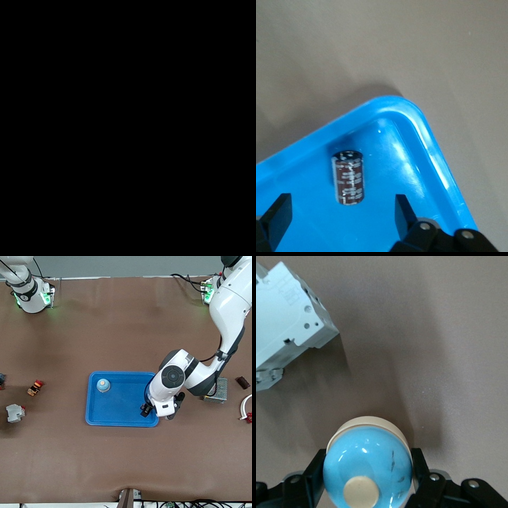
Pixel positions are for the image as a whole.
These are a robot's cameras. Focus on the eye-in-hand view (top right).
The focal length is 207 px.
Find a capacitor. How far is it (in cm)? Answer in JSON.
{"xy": [348, 177], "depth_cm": 18.8}
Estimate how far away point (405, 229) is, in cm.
12.1
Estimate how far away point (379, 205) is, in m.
0.23
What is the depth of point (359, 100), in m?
0.20
